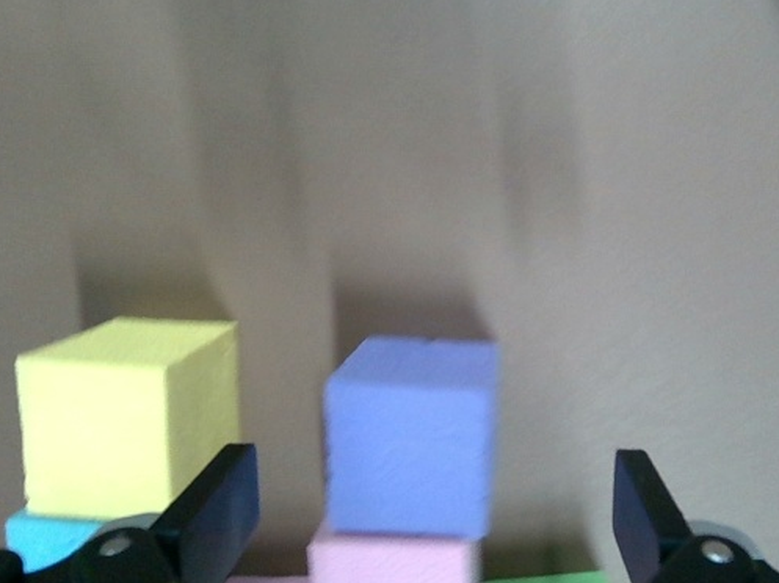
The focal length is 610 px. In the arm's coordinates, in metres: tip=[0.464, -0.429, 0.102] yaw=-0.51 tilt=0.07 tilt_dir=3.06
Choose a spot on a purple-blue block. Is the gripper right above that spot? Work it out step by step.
Purple-blue block: pixel (409, 401)
Going straight down, the gripper lands at: (455, 410)
Offset right in the picture ≈ -0.016 m
Offset up in the picture ≈ 0.004 m
Picture right, in the arm's axes = (cos(yaw), sin(yaw)) = (cos(-0.51), sin(-0.51)) = (0.873, -0.488)
Picture up, in the arm's axes = (-sin(yaw), cos(yaw)) = (0.488, 0.873)
Move = offset right * picture right + offset up * picture up = -0.016 * (0.873, -0.488) + 0.004 * (0.488, 0.873) = (-0.012, 0.011) m
New position = tip + move = (0.464, -0.429) + (-0.012, 0.011) = (0.452, -0.418) m
Distance to move = sqrt((-0.012)^2 + 0.011^2) = 0.016 m
Lined up (within 0.02 m)? 0.016 < 0.02, so yes
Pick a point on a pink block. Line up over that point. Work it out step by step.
Pink block: pixel (384, 577)
Going straight down, the gripper lands at: (455, 410)
Offset right in the picture ≈ -0.027 m
Offset up in the picture ≈ -0.061 m
Picture right, in the arm's axes = (cos(yaw), sin(yaw)) = (cos(-0.51), sin(-0.51)) = (0.873, -0.488)
Picture up, in the arm's axes = (-sin(yaw), cos(yaw)) = (0.488, 0.873)
Move = offset right * picture right + offset up * picture up = -0.027 * (0.873, -0.488) + (-0.061) * (0.488, 0.873) = (-0.053, -0.040) m
New position = tip + move = (0.464, -0.429) + (-0.053, -0.040) = (0.411, -0.469) m
Distance to move = sqrt((-0.053)^2 + (-0.040)^2) = 0.066 m
Lined up already (within 0.02 m)? 0.066 >= 0.02, so no
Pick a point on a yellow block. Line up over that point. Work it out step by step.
Yellow block: pixel (127, 401)
Going straight down, the gripper lands at: (455, 410)
Offset right in the picture ≈ -0.121 m
Offset up in the picture ≈ 0.002 m
Picture right, in the arm's axes = (cos(yaw), sin(yaw)) = (cos(-0.51), sin(-0.51)) = (0.873, -0.488)
Picture up, in the arm's axes = (-sin(yaw), cos(yaw)) = (0.488, 0.873)
Move = offset right * picture right + offset up * picture up = -0.121 * (0.873, -0.488) + 0.002 * (0.488, 0.873) = (-0.105, 0.061) m
New position = tip + move = (0.464, -0.429) + (-0.105, 0.061) = (0.359, -0.368) m
Distance to move = sqrt((-0.105)^2 + 0.061^2) = 0.121 m
Lined up already (within 0.02 m)? 0.121 >= 0.02, so no
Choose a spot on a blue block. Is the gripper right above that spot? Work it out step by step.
Blue block: pixel (43, 541)
Going straight down, the gripper lands at: (455, 410)
Offset right in the picture ≈ -0.154 m
Offset up in the picture ≈ -0.050 m
Picture right, in the arm's axes = (cos(yaw), sin(yaw)) = (cos(-0.51), sin(-0.51)) = (0.873, -0.488)
Picture up, in the arm's axes = (-sin(yaw), cos(yaw)) = (0.488, 0.873)
Move = offset right * picture right + offset up * picture up = -0.154 * (0.873, -0.488) + (-0.050) * (0.488, 0.873) = (-0.159, 0.032) m
New position = tip + move = (0.464, -0.429) + (-0.159, 0.032) = (0.305, -0.397) m
Distance to move = sqrt((-0.159)^2 + 0.032^2) = 0.162 m
Lined up (within 0.02 m)? 0.162 >= 0.02, so no
